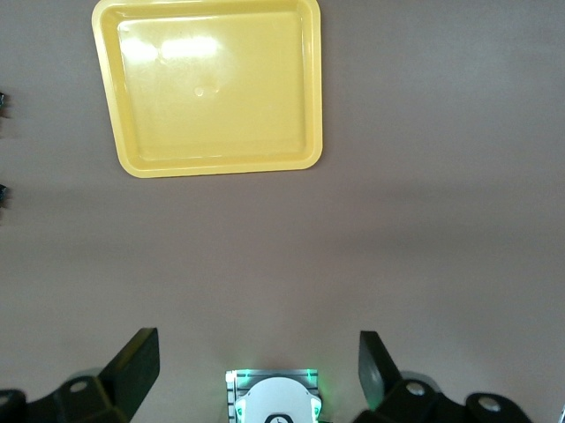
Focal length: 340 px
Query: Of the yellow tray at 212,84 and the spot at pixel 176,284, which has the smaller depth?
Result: The yellow tray at 212,84 is nearer.
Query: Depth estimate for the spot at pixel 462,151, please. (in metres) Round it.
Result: Roughly 0.59 m from the viewpoint.
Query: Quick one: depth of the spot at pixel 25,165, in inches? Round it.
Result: That's 23 in.
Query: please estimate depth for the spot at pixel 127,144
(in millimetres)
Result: About 553 mm.
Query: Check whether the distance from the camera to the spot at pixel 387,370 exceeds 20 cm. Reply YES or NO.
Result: NO
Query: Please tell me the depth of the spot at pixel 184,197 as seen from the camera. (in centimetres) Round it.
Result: 60 cm or so.
